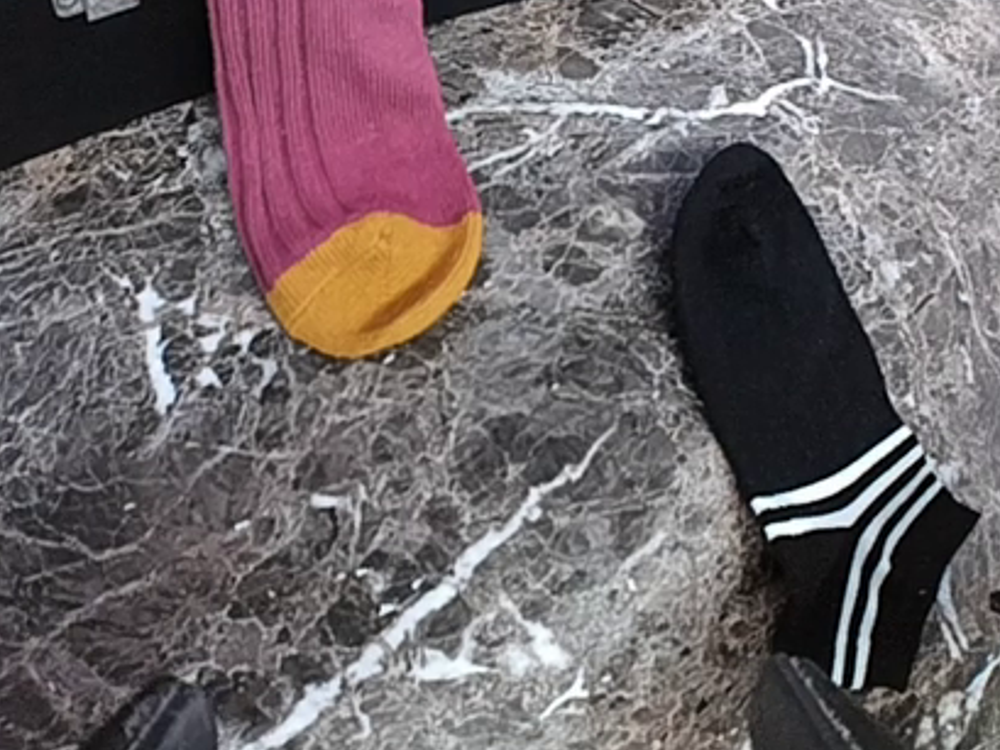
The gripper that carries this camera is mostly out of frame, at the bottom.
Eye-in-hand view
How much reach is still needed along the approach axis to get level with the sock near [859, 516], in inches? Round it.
around 5 in
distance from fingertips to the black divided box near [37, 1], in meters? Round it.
around 0.20 m
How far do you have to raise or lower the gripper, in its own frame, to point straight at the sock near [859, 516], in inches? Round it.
3 in down
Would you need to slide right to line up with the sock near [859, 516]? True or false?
true
